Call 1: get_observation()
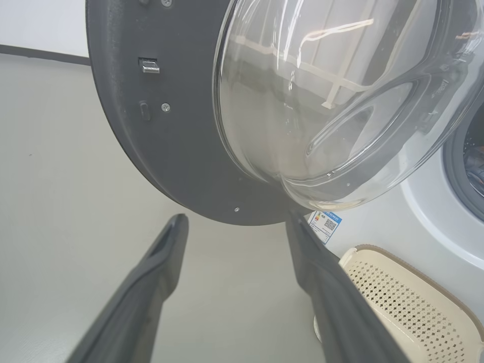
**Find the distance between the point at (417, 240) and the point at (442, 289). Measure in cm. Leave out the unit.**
11.1

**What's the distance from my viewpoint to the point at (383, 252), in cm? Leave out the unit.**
53.8

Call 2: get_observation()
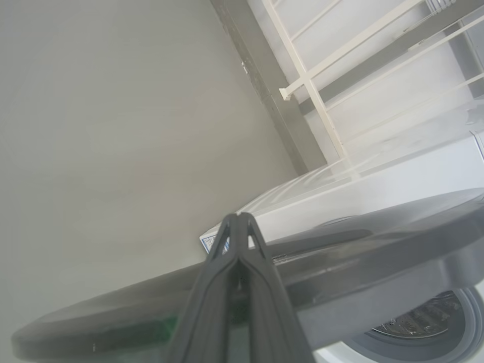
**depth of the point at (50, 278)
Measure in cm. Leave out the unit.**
48.5

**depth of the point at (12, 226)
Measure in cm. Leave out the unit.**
46.8

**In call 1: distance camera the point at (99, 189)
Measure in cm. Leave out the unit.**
63.9

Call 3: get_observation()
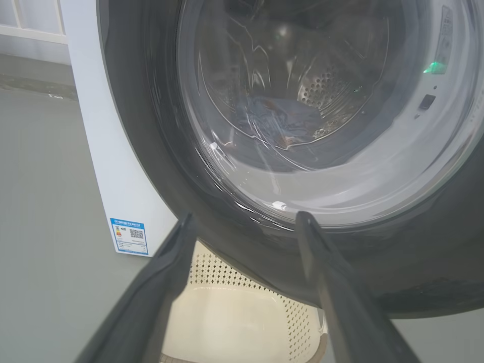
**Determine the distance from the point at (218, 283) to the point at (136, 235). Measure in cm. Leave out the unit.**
20.0

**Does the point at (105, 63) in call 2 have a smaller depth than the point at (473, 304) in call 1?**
no

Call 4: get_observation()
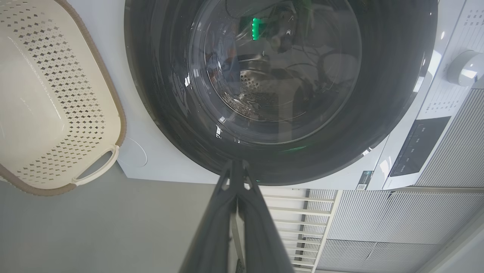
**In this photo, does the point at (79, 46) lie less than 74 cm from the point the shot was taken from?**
yes

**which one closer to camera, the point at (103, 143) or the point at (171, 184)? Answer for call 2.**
point at (103, 143)

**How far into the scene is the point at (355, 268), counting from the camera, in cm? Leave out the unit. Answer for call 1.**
57.6

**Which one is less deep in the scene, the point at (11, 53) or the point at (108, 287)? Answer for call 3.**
point at (108, 287)

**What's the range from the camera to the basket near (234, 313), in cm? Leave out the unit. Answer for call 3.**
52.2

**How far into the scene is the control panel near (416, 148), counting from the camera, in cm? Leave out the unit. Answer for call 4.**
36.0

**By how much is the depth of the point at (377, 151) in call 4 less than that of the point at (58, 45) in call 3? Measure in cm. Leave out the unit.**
56.5

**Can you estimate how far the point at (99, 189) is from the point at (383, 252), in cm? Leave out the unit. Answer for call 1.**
70.1

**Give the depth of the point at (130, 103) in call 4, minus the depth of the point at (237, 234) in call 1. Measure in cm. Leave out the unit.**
-24.7

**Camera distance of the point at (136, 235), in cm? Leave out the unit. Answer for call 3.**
51.5

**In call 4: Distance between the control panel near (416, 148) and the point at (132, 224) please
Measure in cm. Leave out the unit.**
79.2

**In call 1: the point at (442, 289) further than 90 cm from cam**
no

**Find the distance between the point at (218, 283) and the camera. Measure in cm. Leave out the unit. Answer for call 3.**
54.9

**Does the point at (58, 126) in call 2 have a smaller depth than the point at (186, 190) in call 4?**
yes

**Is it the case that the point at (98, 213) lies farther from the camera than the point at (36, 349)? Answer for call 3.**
yes

